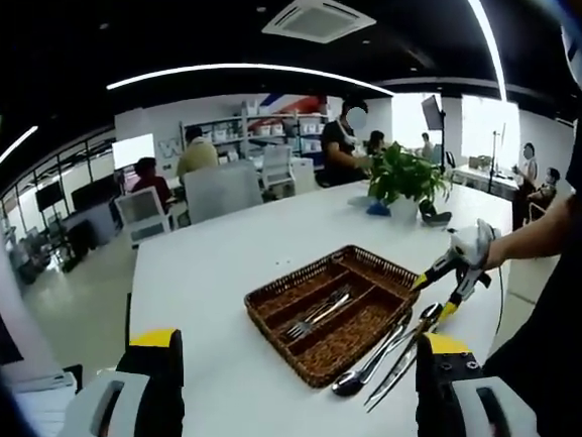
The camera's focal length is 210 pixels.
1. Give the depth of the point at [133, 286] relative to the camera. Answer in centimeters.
about 53.6 centimeters
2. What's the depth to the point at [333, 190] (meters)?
about 1.383 meters
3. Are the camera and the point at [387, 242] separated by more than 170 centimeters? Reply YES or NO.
NO
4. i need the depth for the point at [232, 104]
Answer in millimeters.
about 4168 millimeters
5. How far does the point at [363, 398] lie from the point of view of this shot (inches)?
about 9.4 inches
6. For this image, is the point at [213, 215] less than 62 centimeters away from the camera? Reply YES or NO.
NO
